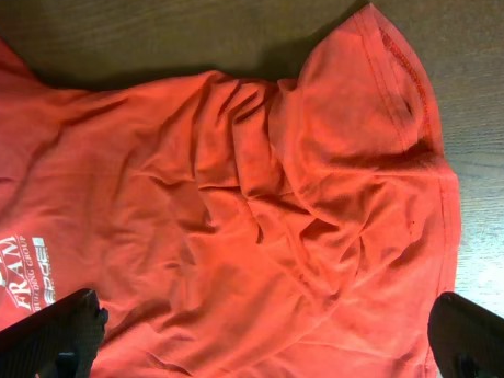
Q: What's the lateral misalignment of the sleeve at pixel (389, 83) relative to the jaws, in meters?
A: 0.09 meters to the right
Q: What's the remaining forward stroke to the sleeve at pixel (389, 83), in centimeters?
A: approx. 21 centimeters
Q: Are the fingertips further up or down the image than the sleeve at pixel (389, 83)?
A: down
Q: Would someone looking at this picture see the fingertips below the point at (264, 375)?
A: no
